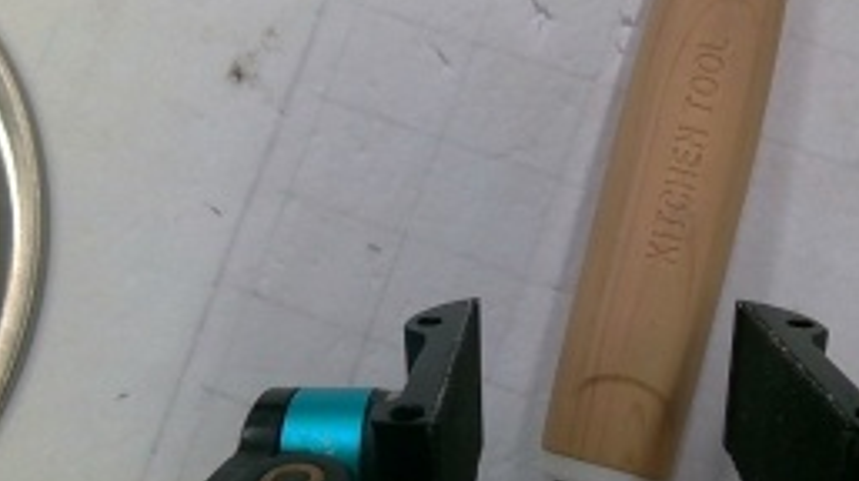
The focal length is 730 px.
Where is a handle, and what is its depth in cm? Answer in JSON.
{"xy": [703, 71], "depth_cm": 11.7}
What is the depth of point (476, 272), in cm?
13.2
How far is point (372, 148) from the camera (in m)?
0.135
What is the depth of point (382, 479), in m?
0.072
